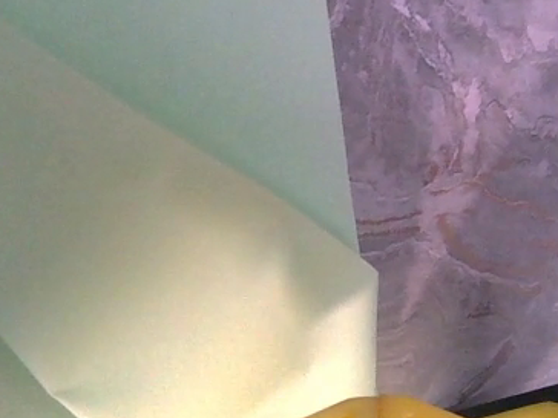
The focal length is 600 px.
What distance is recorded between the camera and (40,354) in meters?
0.088

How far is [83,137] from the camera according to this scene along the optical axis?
0.085m

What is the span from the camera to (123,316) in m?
0.092

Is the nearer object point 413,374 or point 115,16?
point 115,16

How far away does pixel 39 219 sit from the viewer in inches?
3.31

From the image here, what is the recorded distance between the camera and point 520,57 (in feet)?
0.457

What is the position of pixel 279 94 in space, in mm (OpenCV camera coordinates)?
(0, -20, 103)

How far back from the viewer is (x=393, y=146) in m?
0.120

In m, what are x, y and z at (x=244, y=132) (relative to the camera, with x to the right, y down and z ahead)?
(-0.005, -0.013, 0.101)

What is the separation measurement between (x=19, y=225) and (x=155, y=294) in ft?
0.071

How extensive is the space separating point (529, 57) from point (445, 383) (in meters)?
0.083

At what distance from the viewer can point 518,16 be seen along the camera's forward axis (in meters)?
0.137

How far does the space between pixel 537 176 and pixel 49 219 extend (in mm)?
120

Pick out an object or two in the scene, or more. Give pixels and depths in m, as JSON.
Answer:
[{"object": "mint-green paper", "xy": [144, 264], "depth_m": 0.093}]

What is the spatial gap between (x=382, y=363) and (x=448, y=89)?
61mm

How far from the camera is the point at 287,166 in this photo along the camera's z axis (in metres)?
0.107

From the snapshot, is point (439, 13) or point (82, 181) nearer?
point (82, 181)
